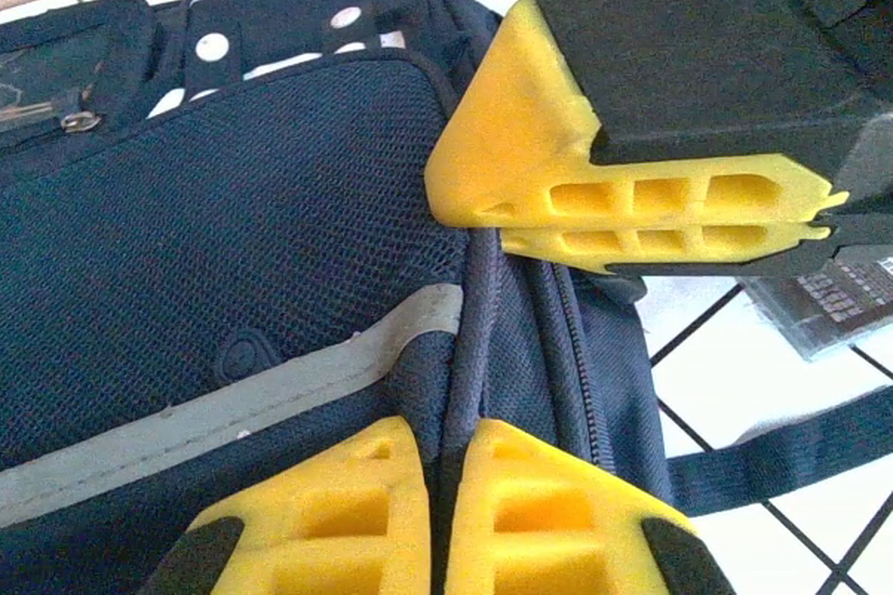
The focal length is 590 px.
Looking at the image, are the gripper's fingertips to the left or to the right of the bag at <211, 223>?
Right
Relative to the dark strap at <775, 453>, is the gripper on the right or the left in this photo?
Left
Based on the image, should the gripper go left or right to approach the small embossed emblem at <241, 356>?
Left
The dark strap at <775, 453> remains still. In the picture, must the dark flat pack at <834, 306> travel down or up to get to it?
Down
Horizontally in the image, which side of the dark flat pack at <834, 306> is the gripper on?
Left
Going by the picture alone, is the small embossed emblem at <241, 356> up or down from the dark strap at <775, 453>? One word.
Up
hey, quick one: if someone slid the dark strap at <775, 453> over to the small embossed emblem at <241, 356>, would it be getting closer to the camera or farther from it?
Closer
